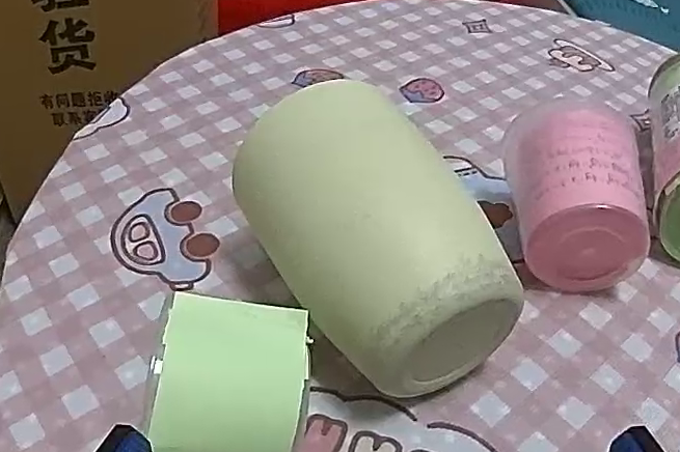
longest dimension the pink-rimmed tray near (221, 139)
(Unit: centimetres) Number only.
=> Pink-rimmed tray not visible.
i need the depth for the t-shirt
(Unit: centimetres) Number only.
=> T-shirt not found.
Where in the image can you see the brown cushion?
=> Not in this picture.
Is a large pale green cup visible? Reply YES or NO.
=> YES.
